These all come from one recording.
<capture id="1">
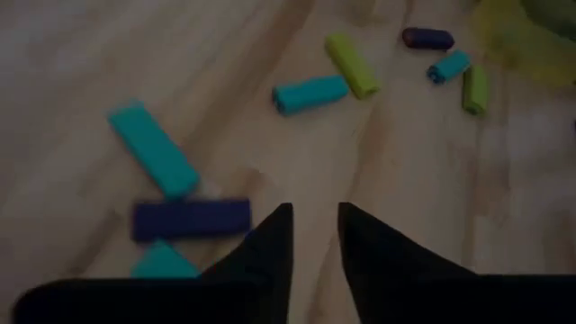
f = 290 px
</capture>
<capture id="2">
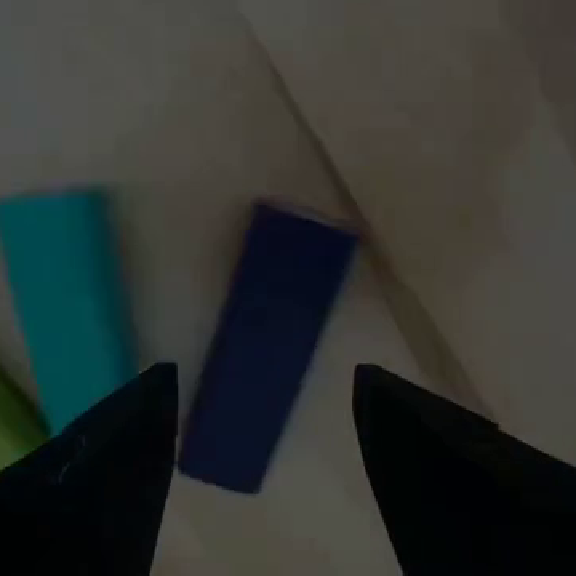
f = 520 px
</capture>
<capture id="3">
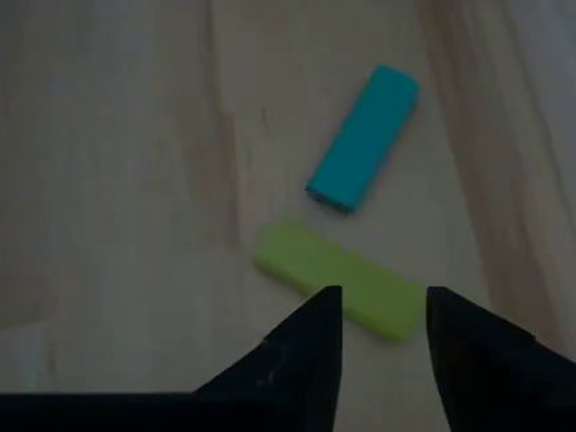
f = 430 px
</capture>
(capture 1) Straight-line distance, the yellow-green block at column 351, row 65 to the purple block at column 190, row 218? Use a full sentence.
A straight line from the yellow-green block at column 351, row 65 to the purple block at column 190, row 218 would be 22.4 cm long.
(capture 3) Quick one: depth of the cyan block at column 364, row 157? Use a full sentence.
Seen from the camera, the cyan block at column 364, row 157 lies at a depth of 20.2 cm.
